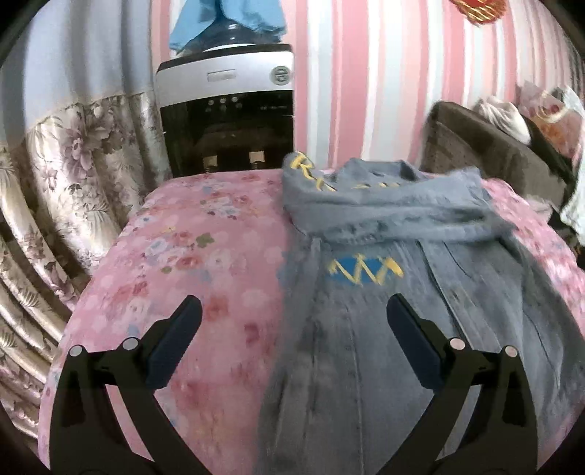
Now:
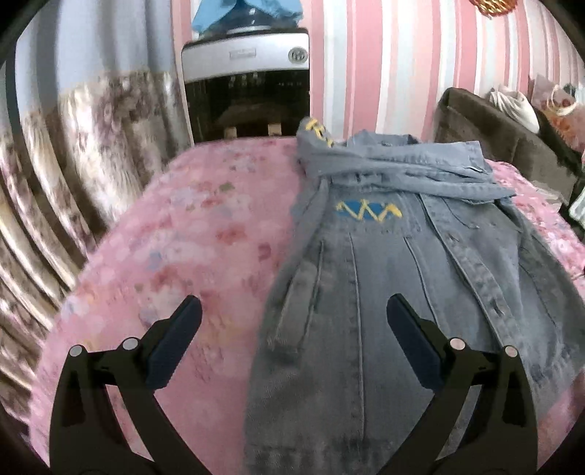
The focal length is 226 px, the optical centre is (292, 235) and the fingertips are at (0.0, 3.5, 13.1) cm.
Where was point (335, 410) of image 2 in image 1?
out of view
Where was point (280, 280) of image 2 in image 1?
[274, 378]
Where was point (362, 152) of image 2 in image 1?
[357, 196]
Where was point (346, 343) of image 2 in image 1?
[347, 442]
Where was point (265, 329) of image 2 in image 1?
[263, 435]
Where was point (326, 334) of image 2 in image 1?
[326, 436]
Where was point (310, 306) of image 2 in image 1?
[308, 409]
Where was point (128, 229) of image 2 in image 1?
[103, 289]
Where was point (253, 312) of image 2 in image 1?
[247, 407]
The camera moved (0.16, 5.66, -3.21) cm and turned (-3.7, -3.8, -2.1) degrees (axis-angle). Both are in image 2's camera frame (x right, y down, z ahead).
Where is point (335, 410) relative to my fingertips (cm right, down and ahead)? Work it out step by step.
Same point in image 1: out of view, so can't triangulate
Depth by eye ≈ 10.1 cm
Right of the camera ≈ 2.5 cm
Down from the camera ≈ 10.3 cm
From the fingertips = (right, down, depth) - fingertips = (2.5, 10.3, 10.1) - (0.0, 3.5, 13.1) = (2.5, 6.8, -3.0) cm
Between the fingers? no
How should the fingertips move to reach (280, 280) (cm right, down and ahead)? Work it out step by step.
Same point in image 1: (274, 378)
Lens distortion: too large to triangulate
Depth by eye ≈ 16.7 cm
Right of the camera = (x - centre x) * depth / focal length = (280 - 292) * 16.7 / 226 = -0.9 cm
Down from the camera = (y - centre y) * depth / focal length = (280 - 235) * 16.7 / 226 = 3.3 cm
From the fingertips = (right, down, depth) - fingertips = (-0.9, 3.3, 16.7) - (0.0, 3.5, 13.1) = (-0.9, -0.2, 3.6) cm
Between the fingers? no
